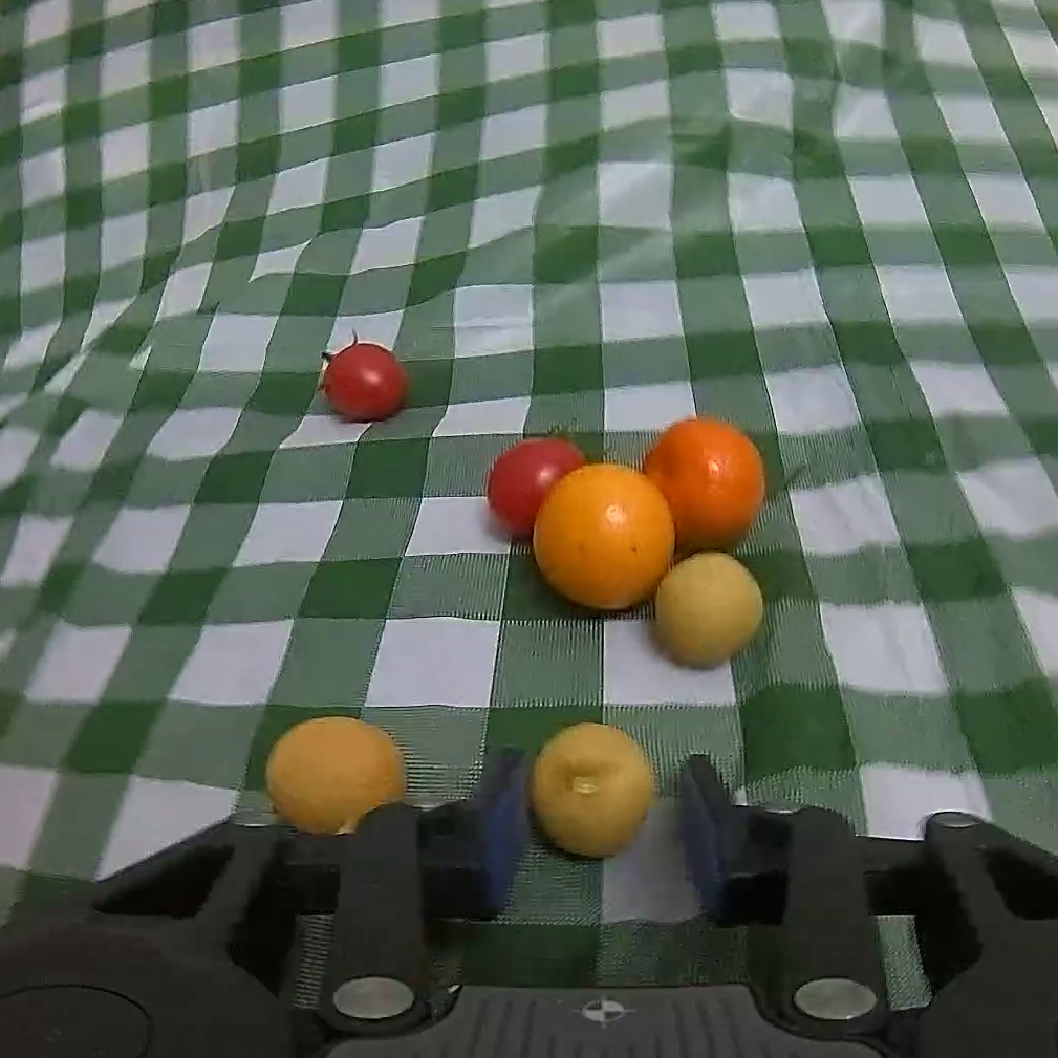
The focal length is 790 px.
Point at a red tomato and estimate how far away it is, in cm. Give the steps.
Location: (518, 483)
Edges: (497, 517), (558, 438)
Apparent size = sqrt((558 - 497)^2 + (517 - 438)^2) = 100 px
Actual size: about 3.0 cm
Distance = focal length * actual size / apparent size = 790 * 3.0 / 100 = 23.7 cm
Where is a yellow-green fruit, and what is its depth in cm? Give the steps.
Location: (710, 606)
Edges: (664, 651), (746, 569)
Apparent size = sqrt((746 - 664)^2 + (651 - 569)^2) = 116 px
Actual size: about 2.9 cm
Distance = focal length * actual size / apparent size = 790 * 2.9 / 116 = 19.8 cm
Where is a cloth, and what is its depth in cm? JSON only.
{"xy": [1042, 213], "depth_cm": 30.2}
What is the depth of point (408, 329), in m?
0.315
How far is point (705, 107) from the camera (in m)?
0.316
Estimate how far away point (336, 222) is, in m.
0.351
